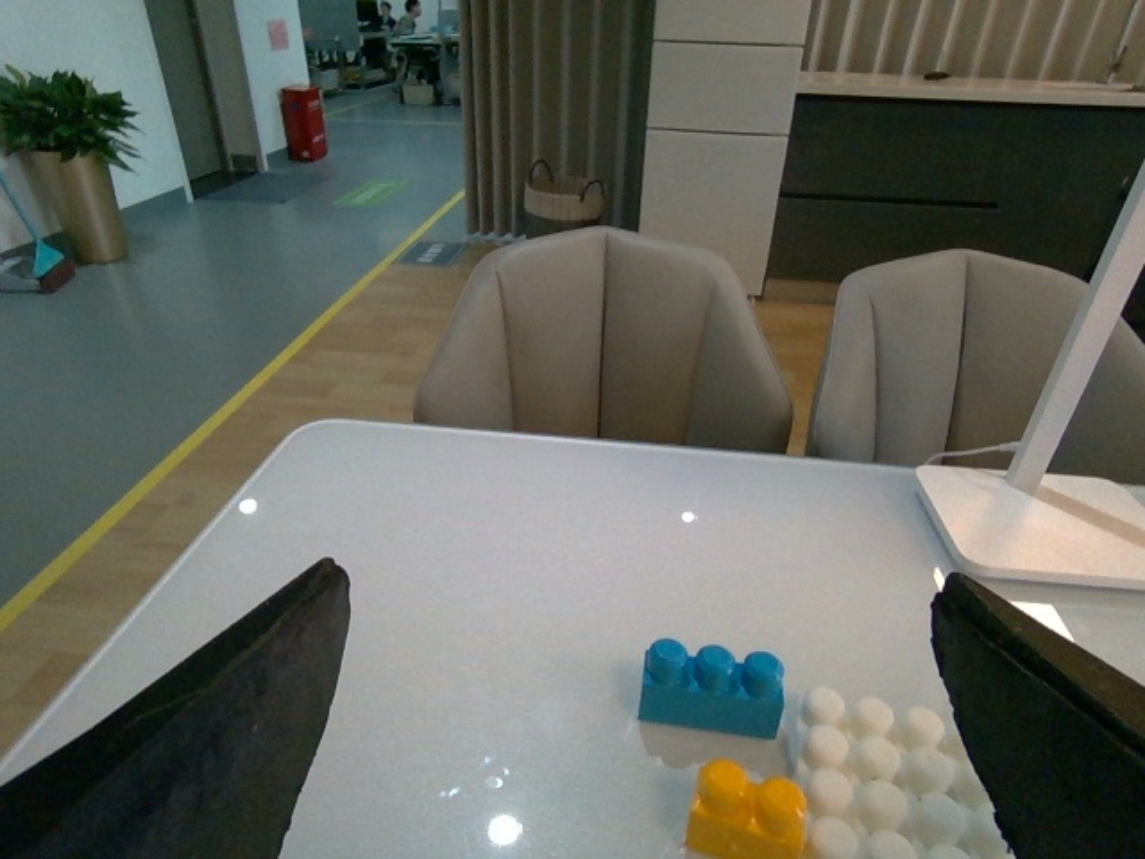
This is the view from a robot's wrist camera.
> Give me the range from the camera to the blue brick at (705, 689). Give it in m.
0.475 m
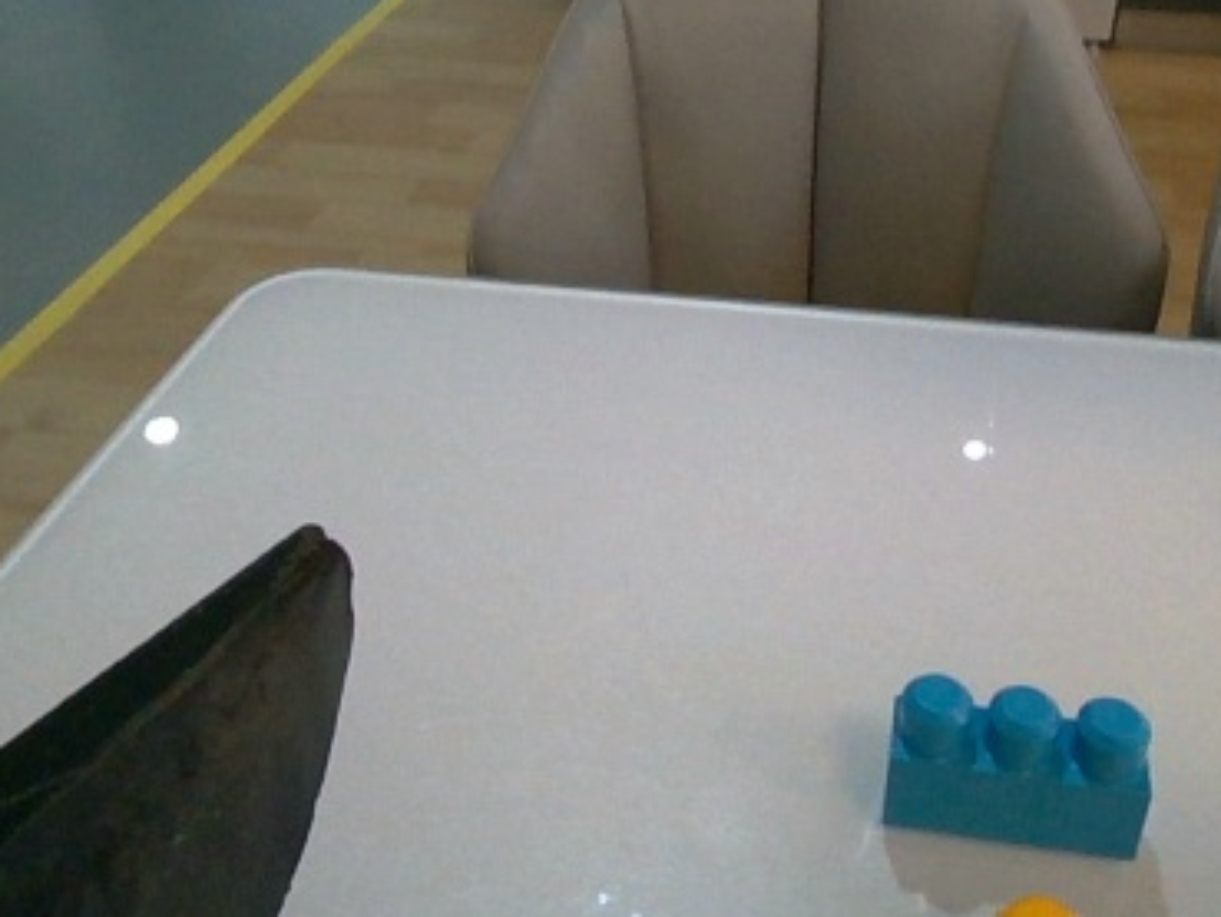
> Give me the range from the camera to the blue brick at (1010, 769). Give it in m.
0.474 m
